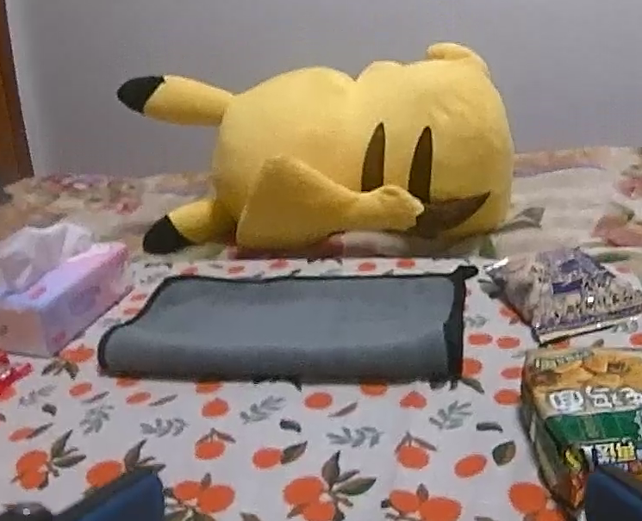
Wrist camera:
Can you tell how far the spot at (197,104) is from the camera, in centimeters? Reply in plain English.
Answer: The spot at (197,104) has a depth from the camera of 81.3 cm.
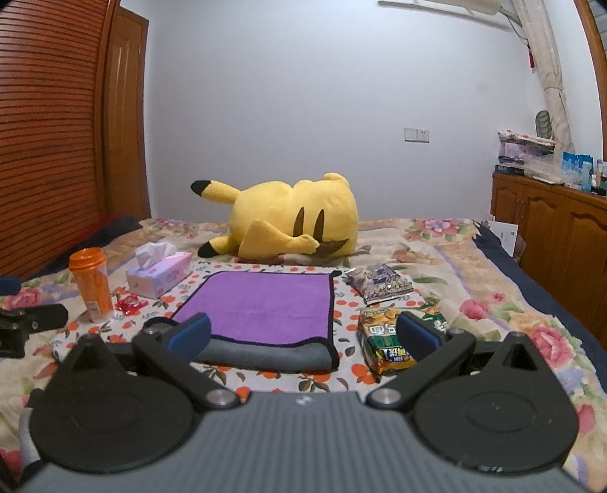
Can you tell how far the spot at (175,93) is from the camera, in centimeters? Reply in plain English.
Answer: The spot at (175,93) has a depth from the camera of 169.8 cm.
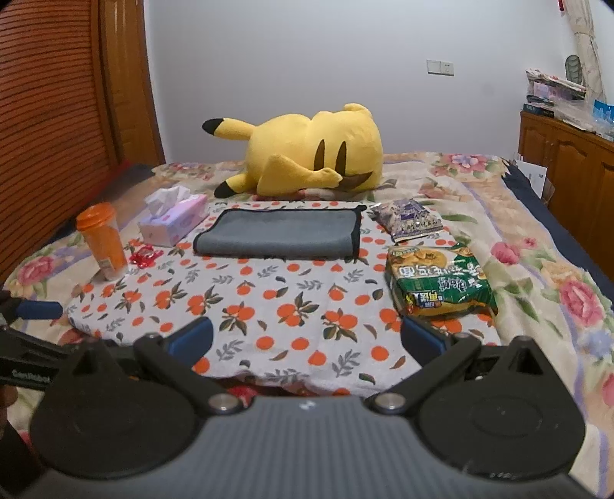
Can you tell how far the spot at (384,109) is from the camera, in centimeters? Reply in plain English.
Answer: The spot at (384,109) has a depth from the camera of 154.1 cm.
